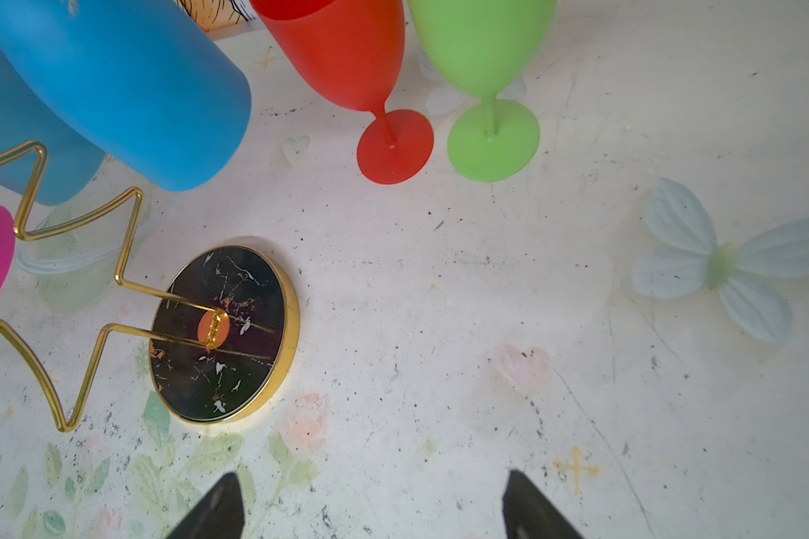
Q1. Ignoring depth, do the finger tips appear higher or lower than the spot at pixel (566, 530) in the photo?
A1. higher

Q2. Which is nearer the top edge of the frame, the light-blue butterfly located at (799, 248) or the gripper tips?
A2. the light-blue butterfly located at (799, 248)

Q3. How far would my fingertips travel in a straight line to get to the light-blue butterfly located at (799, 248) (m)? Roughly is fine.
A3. 0.31 m

